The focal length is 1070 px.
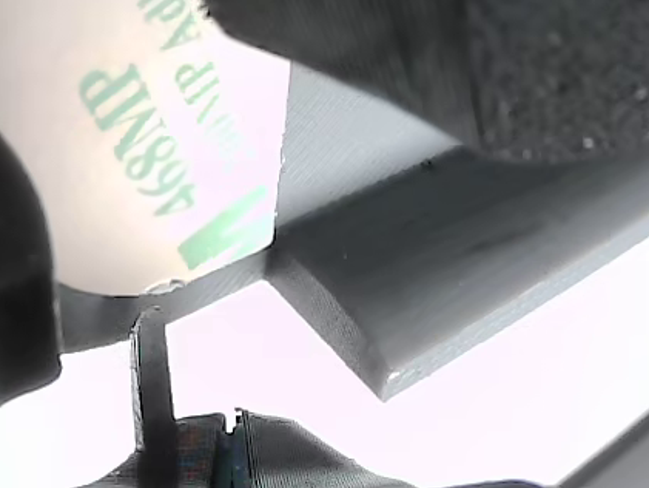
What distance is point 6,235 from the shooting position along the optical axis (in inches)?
2.48

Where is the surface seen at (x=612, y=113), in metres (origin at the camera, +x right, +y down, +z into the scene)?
(0.017, -0.008, 0.062)

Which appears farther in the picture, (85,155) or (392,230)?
(392,230)

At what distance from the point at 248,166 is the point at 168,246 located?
0.037ft

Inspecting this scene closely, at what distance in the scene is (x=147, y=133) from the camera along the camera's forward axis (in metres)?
0.092

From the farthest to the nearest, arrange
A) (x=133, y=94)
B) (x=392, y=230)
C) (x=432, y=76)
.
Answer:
(x=392, y=230)
(x=133, y=94)
(x=432, y=76)

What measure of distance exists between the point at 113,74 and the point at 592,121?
0.132 ft

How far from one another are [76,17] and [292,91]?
30 mm

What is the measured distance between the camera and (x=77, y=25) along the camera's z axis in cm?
7.8

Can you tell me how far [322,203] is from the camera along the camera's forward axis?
12.1 cm

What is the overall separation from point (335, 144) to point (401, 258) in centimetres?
1.5

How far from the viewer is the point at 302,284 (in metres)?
0.118

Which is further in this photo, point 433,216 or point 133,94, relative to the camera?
point 433,216

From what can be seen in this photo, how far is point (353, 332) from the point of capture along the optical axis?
114 mm

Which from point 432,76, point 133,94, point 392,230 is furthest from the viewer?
point 392,230

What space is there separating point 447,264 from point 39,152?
53 mm

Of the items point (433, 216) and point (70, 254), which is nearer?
point (70, 254)

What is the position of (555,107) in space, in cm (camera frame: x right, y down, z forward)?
(1.4, -0.8, 6.1)

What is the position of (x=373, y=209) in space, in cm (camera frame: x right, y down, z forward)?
(0.6, -0.4, 12.4)

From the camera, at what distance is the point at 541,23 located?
0.052 m

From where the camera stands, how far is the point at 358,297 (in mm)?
115

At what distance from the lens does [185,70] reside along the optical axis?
90 millimetres
